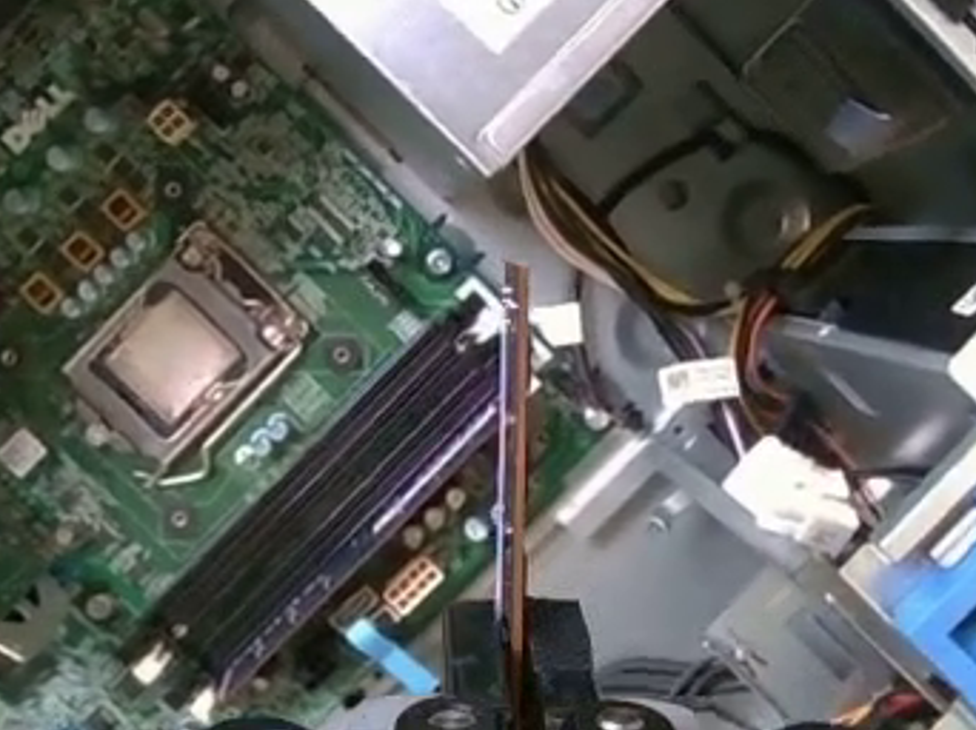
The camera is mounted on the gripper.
Fingers open to 0.08 m. Is the processor socket too wide for them? Reply YES or NO. NO.
Identify the direction, left or right, in which the processor socket must move to be horizontally centred in the picture. Right.
